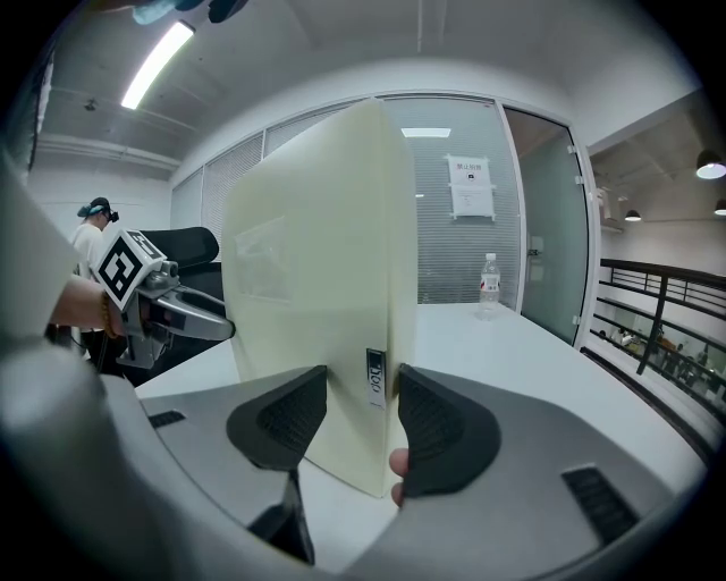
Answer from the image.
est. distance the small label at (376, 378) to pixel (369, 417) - 3.3 cm
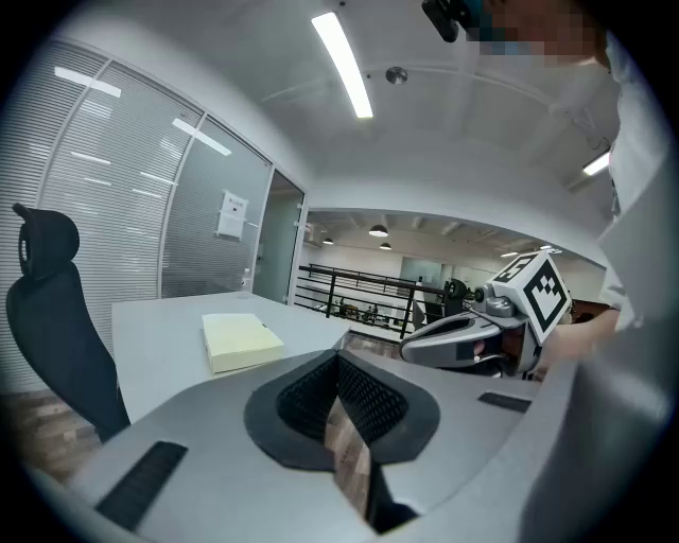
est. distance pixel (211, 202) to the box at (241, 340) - 155.4 cm
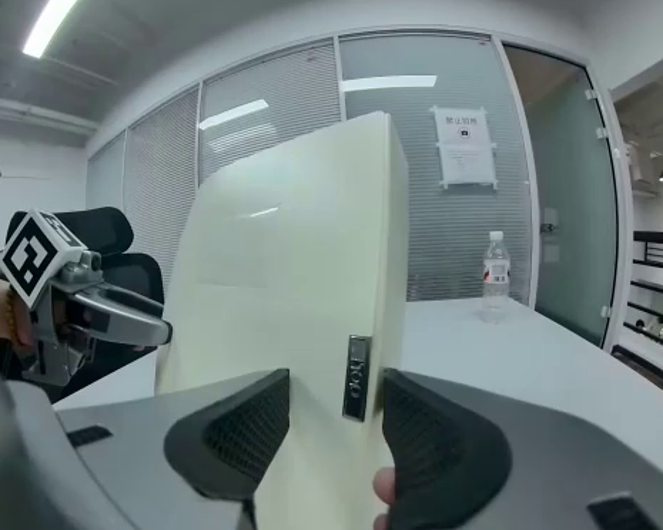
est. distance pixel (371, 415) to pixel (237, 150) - 162.2 cm
